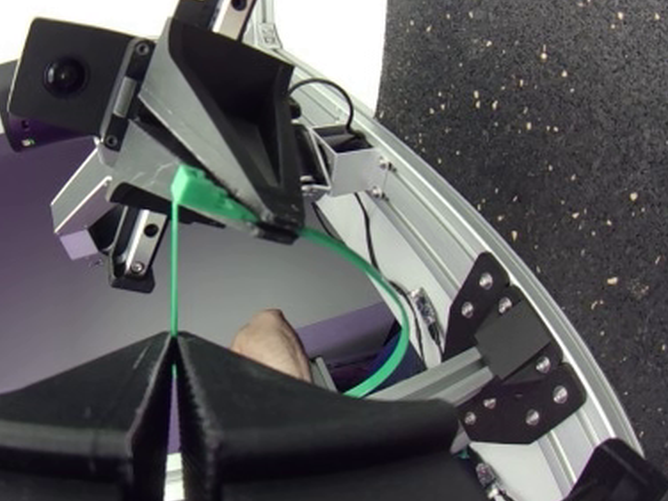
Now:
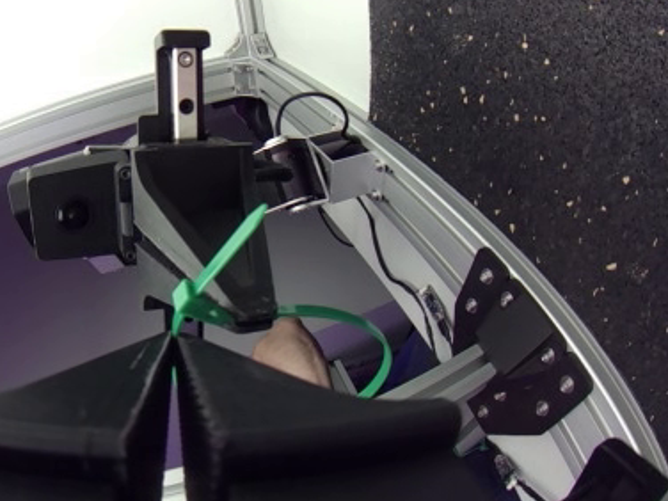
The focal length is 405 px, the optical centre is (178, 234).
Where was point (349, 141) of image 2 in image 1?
[353, 135]
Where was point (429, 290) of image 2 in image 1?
[421, 293]
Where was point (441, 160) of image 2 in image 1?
[447, 163]
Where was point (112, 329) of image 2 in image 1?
[90, 311]
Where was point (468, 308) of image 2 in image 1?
[463, 312]
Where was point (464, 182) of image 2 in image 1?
[469, 185]
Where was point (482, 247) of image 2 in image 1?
[483, 252]
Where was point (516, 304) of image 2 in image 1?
[514, 311]
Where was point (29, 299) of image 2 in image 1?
[8, 274]
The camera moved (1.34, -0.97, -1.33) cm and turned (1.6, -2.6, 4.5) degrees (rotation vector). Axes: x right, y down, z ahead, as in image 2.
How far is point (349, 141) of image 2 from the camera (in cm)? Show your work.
In image 1: (353, 135)
Lens distortion: too large to triangulate
Depth: about 43.4 cm
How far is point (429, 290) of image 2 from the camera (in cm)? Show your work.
In image 1: (421, 293)
Lens distortion: too large to triangulate
Depth: about 41.5 cm
